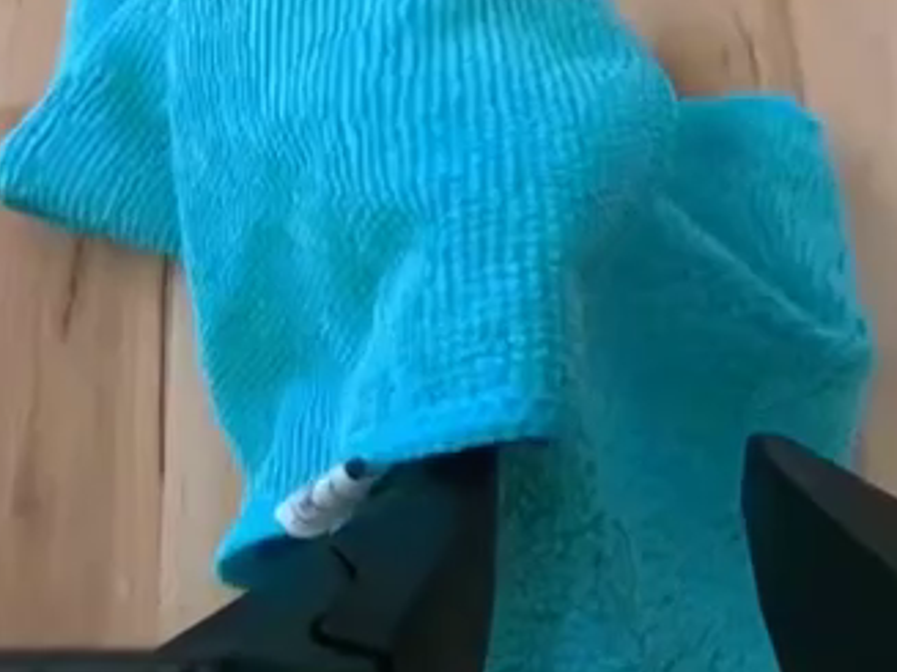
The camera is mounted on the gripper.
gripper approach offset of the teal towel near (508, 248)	0.4 inches
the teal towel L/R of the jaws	Left
